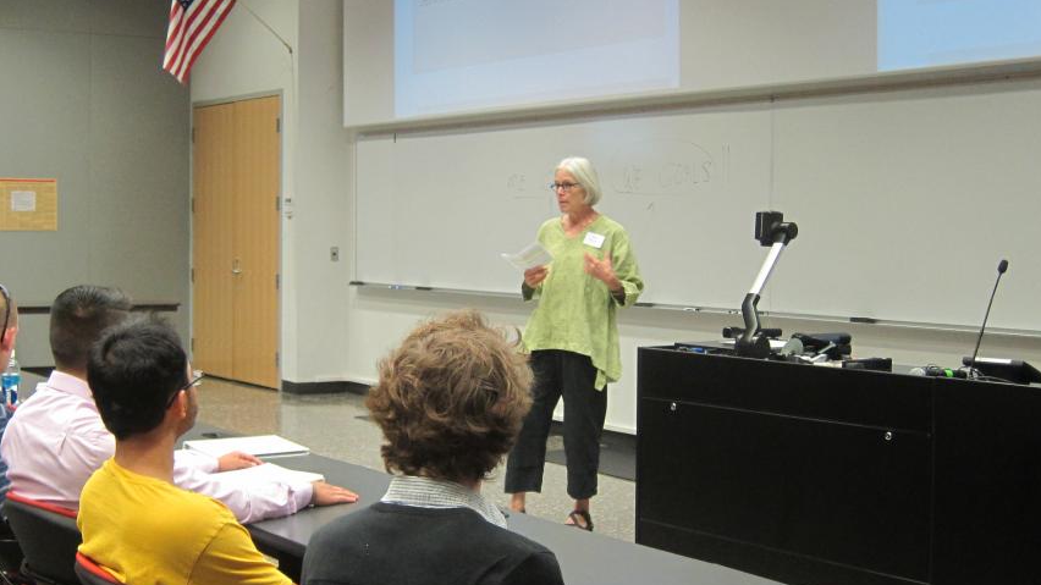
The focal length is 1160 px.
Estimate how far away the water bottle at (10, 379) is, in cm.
392.8
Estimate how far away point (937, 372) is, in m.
3.53
